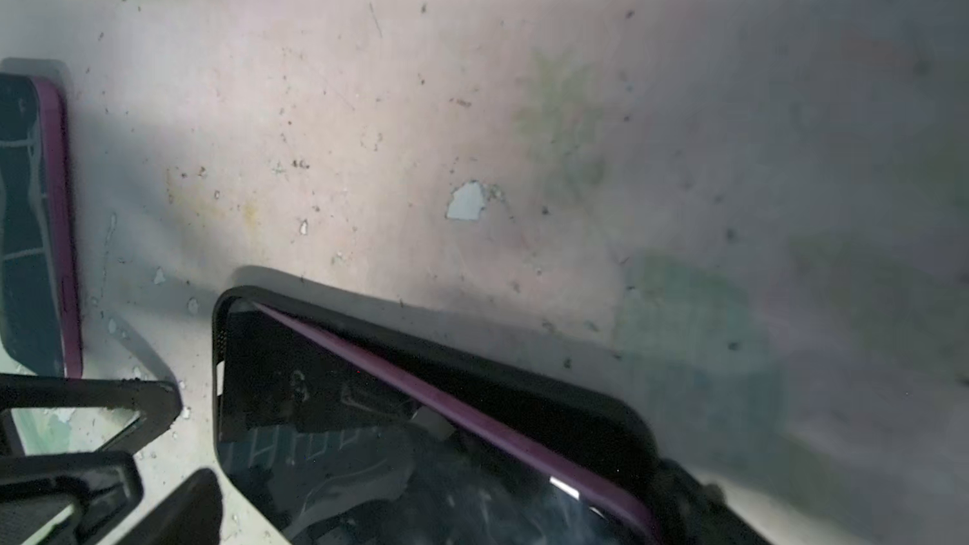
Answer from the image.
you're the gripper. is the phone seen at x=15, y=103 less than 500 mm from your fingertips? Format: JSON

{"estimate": true}

